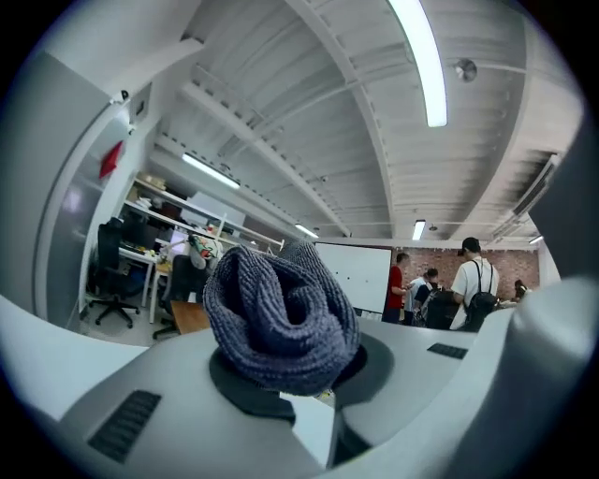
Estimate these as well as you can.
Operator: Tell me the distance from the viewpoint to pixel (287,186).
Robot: Somewhere near 313.9 cm.
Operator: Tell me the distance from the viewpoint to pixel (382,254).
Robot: Somewhere near 184.7 cm.
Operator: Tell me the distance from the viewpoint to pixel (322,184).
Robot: Somewhere near 279.4 cm.
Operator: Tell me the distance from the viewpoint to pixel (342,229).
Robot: Somewhere near 450.4 cm.
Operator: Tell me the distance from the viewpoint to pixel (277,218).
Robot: Somewhere near 482.2 cm.
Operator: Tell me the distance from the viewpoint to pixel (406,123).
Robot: Somewhere near 112.9 cm.
